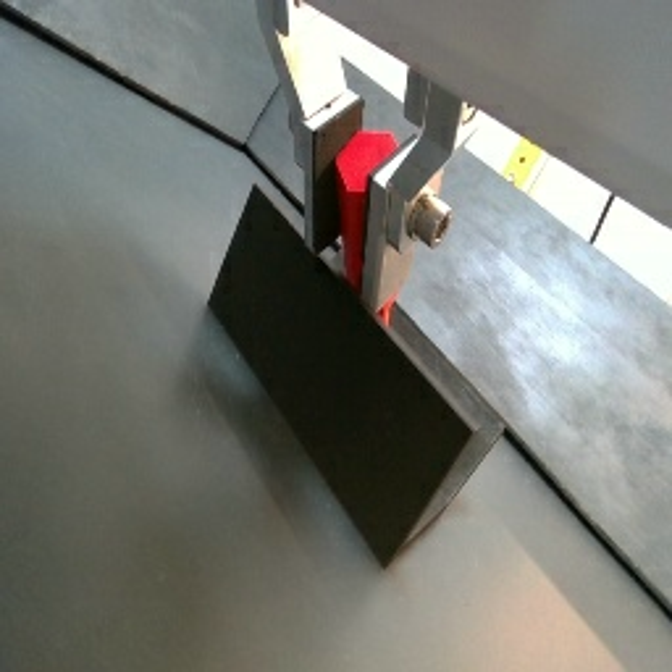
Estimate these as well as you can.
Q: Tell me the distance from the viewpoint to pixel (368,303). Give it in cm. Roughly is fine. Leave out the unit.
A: 15
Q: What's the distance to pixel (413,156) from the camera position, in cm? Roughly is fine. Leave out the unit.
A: 11
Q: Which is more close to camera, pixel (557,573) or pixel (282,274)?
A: pixel (282,274)
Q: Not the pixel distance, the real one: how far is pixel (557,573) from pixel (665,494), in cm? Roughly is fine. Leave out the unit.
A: 16
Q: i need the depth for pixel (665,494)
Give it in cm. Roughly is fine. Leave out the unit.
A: 31
